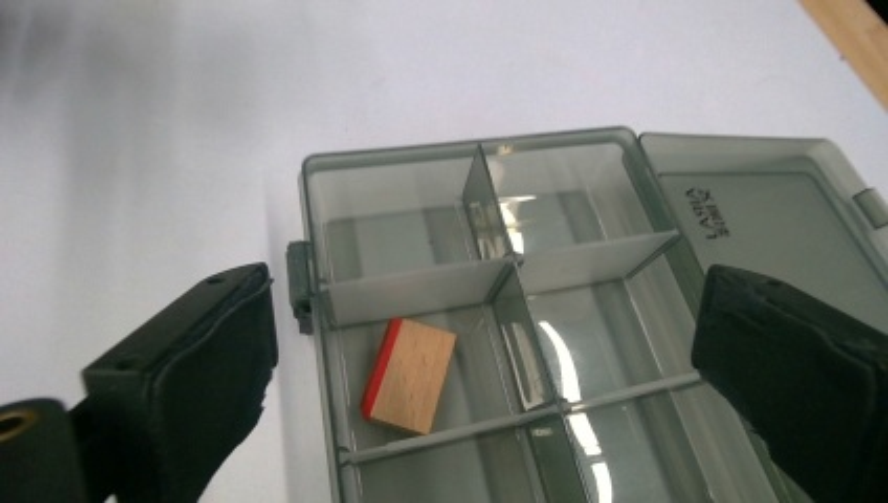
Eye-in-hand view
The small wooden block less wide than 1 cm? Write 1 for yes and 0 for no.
0

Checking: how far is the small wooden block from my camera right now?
15.4 cm.

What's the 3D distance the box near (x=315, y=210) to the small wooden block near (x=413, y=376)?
6.4 cm.

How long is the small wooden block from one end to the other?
3.5 cm.

